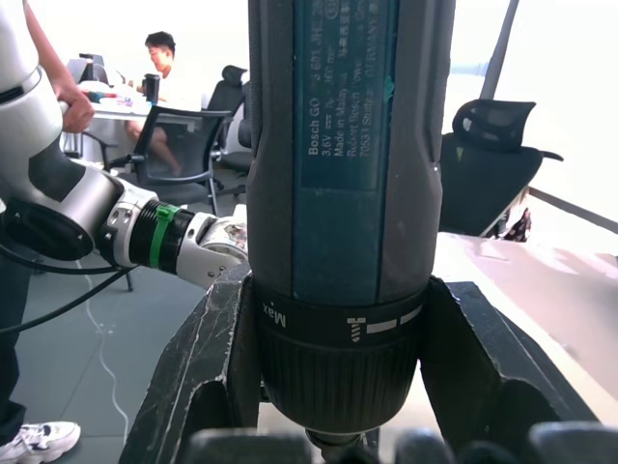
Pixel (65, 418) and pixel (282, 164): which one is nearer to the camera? pixel (282, 164)
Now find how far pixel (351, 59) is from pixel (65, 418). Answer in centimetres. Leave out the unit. 124.7
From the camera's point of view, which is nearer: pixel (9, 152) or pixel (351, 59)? pixel (351, 59)
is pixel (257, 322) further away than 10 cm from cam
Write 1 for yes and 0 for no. 0
